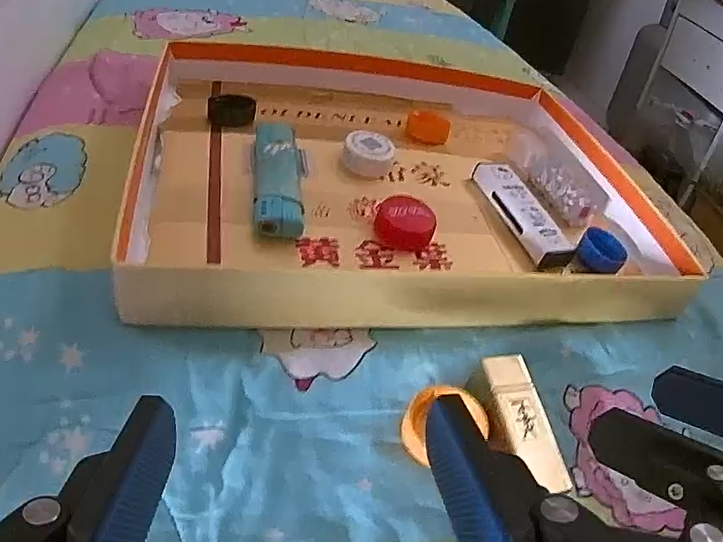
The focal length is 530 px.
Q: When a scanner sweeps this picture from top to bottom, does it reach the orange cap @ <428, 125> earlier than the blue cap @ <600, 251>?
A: yes
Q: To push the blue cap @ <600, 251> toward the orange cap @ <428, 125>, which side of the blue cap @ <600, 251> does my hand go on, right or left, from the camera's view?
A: right
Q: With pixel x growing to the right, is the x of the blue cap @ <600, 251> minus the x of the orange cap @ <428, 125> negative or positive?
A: positive
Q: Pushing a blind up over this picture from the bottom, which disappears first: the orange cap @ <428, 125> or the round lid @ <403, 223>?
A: the round lid
